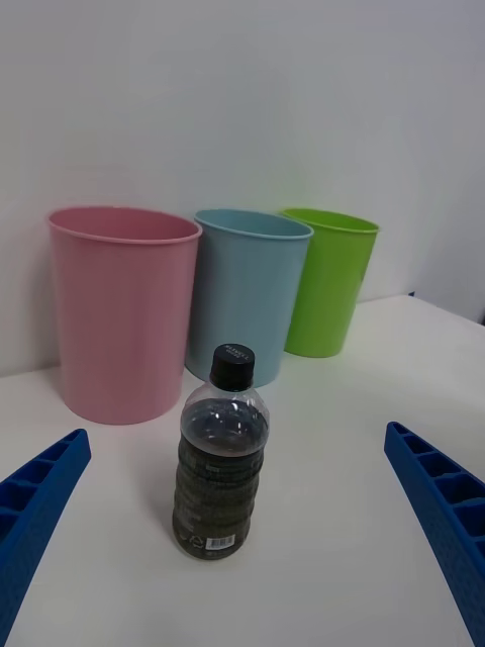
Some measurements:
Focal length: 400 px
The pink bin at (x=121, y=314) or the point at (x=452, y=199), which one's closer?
The pink bin at (x=121, y=314)
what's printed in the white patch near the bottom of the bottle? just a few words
a small barcode
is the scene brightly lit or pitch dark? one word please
bright
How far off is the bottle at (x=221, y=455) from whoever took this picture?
28.2 cm
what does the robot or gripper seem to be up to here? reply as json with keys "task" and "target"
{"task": "probably picking up the bottle, maybe to put it in one of the bins", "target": "bottle"}
